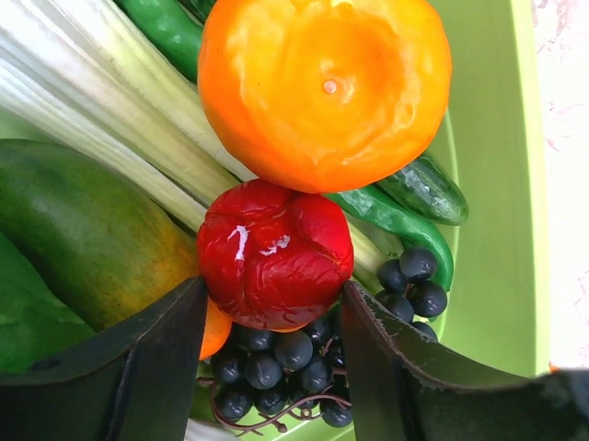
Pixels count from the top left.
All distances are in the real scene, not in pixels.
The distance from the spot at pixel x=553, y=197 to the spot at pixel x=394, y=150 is 0.229 m.
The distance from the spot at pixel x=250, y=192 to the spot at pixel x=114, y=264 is 0.053 m.
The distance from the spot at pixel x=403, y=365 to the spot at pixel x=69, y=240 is 0.113 m.
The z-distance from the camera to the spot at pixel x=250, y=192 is 0.137 m.
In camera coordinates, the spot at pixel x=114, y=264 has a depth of 0.137 m.
